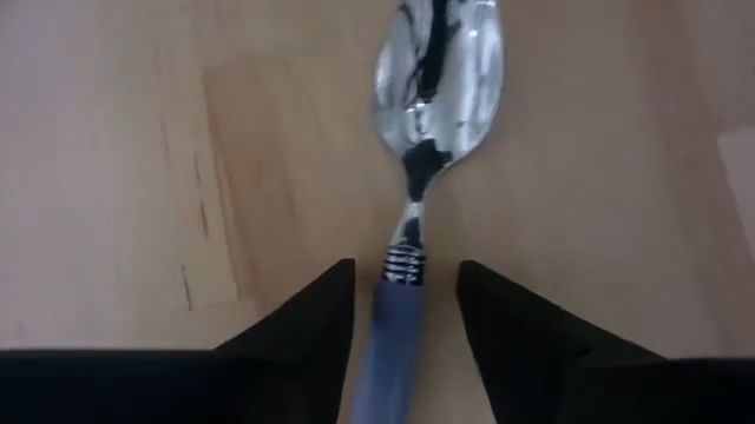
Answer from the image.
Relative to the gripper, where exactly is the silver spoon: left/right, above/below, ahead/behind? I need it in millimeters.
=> 5 millimeters right, 57 millimeters up and 9 millimeters forward
